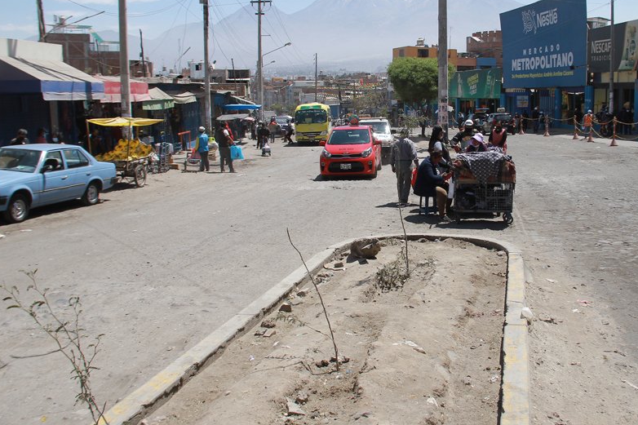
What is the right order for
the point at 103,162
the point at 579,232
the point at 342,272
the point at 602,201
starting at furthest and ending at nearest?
the point at 103,162 > the point at 602,201 > the point at 579,232 > the point at 342,272

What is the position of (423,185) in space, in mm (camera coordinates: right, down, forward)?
(1903, -488, 12301)

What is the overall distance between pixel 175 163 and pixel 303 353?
72.6 ft

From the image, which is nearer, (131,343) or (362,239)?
(131,343)

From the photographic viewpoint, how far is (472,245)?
32.1 feet

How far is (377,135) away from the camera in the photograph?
92.8 feet

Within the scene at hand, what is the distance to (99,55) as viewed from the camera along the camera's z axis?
2254 inches

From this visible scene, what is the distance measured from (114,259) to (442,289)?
516cm

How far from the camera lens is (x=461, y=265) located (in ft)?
28.0

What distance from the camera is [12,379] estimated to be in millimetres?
5831

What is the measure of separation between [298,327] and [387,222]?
235 inches

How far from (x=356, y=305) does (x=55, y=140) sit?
16.4m

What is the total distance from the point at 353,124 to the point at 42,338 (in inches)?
848

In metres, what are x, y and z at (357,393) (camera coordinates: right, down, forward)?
(0.28, 1.30, 4.89)

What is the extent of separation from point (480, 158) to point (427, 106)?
5926 cm

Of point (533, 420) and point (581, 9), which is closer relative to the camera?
point (533, 420)

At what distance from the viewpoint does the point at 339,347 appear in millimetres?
5894

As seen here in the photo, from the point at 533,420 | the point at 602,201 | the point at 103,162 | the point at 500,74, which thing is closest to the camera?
the point at 533,420

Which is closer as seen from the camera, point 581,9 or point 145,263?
point 145,263

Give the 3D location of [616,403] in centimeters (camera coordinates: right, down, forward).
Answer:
(222, 142, 496)

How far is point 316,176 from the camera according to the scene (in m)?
21.7

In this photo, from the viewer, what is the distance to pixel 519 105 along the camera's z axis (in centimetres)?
5898

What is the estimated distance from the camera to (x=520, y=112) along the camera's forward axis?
57.3 metres
